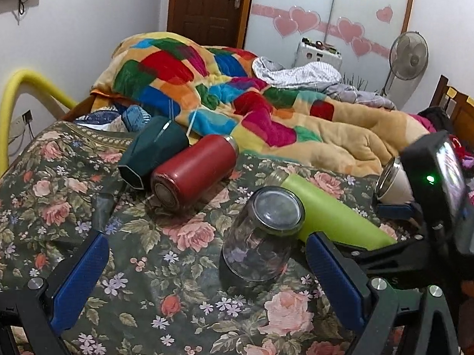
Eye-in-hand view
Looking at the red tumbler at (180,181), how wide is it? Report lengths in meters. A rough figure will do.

My estimate is 0.05 meters.

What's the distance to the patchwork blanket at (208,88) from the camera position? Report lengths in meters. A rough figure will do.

The depth is 0.79 meters.

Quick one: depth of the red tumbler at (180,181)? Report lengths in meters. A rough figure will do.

0.25 meters.

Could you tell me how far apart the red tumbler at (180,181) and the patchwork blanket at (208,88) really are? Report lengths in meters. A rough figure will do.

Roughly 0.61 meters in a straight line.

